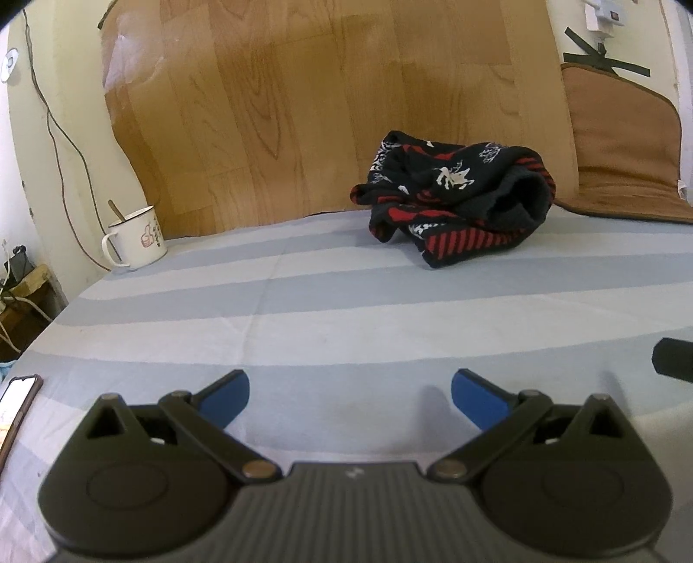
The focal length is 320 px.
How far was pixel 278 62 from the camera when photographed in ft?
1.228

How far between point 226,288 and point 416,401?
0.227 metres

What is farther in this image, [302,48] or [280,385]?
[302,48]

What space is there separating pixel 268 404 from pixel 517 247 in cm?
26.3

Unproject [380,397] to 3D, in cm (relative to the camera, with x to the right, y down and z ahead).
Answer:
(1.4, 5.4, 16.9)

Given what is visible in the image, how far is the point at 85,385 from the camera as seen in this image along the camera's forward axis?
0.666ft

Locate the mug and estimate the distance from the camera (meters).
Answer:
(137, 237), 0.401 meters

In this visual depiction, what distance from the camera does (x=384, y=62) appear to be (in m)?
0.374

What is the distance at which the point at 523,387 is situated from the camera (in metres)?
0.153

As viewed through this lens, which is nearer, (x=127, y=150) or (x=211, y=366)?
(x=211, y=366)

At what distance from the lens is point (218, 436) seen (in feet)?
0.232

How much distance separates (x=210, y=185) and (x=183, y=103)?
149 millimetres

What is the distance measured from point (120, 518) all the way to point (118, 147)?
0.639 metres

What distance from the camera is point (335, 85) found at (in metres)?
0.395

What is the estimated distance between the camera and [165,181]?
1.538 ft

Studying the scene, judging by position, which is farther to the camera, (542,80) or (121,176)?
(121,176)

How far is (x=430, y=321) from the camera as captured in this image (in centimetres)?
21.7

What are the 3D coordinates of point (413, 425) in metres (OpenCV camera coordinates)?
(0.030, 0.063, 0.150)
